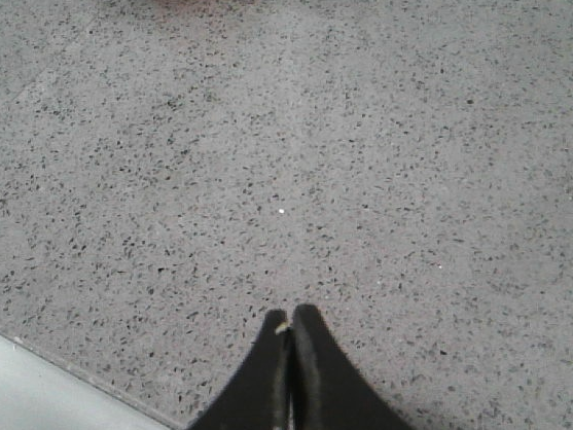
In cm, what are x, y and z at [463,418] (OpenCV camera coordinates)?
(7.1, 8.1, 20.4)

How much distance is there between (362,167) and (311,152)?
2.9 cm

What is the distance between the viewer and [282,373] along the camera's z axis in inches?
3.37

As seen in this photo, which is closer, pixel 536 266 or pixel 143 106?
pixel 536 266

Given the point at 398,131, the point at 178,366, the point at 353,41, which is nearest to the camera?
the point at 178,366

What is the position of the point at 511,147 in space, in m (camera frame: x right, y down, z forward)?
(0.120, -0.036, 0.270)

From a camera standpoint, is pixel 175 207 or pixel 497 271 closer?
pixel 497 271

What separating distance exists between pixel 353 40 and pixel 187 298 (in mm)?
189

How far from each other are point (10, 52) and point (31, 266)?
0.151 m

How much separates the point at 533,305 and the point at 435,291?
1.67 inches

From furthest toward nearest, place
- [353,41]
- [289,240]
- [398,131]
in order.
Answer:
[353,41], [398,131], [289,240]

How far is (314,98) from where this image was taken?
0.291 metres

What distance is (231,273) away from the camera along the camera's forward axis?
0.238m

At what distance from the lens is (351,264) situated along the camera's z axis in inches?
9.39

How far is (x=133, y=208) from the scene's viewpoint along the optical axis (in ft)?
0.842

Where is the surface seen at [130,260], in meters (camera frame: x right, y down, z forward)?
(-0.074, 0.022, 0.242)

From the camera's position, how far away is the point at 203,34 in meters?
0.319

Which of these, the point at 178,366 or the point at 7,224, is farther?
the point at 7,224

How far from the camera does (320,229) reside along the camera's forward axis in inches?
9.77

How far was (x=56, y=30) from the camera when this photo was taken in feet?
1.060

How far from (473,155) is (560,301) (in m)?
0.084

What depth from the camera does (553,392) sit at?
208 millimetres

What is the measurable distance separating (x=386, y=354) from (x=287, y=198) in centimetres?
8.9
